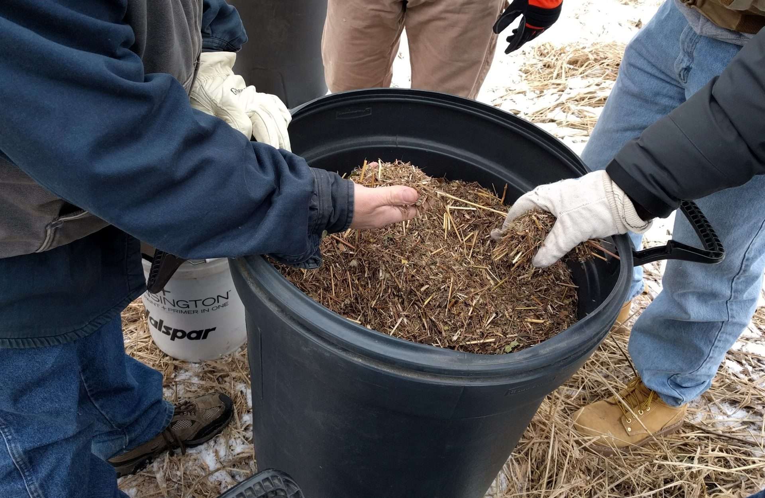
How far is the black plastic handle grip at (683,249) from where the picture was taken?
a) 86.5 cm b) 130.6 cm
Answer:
a)
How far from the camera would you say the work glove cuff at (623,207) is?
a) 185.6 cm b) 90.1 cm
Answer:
b)
